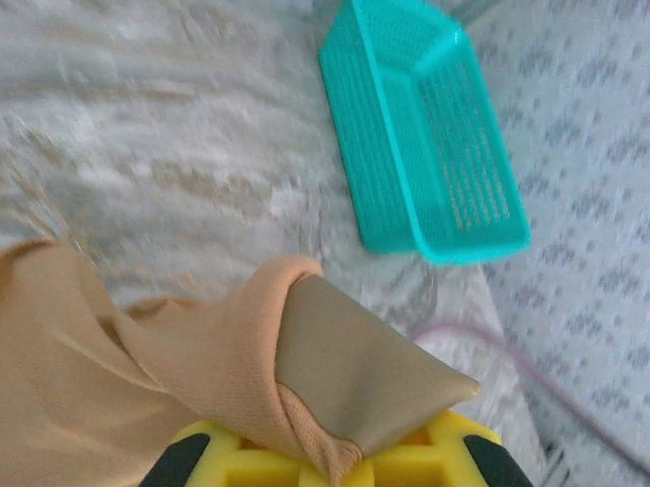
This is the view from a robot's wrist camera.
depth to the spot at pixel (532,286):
65 cm
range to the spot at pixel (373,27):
53 cm
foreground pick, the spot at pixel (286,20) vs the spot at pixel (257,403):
the spot at pixel (257,403)
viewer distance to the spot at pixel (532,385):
68 cm
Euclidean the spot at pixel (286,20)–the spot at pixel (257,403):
54 cm
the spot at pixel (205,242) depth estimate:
36 cm
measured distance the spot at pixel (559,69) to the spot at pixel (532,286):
33 cm
